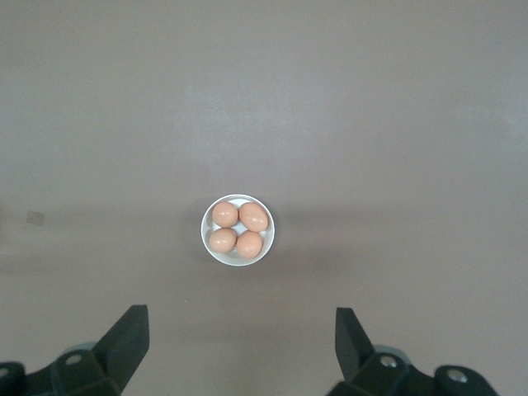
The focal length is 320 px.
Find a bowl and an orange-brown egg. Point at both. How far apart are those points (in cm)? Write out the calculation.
Bowl: pixel (232, 259), depth ≈ 53.1 cm
Orange-brown egg: pixel (250, 241), depth ≈ 52.3 cm
Difference across the image ≈ 4.4 cm
Depth difference = 53.1 - 52.3 = 0.8 cm
Straight-line distance = √(difference across the image² + depth difference²) = √(4.4² + 0.8²) = 4.5 cm
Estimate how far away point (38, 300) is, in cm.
58.0
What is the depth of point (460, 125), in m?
0.55
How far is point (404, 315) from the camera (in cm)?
59.2
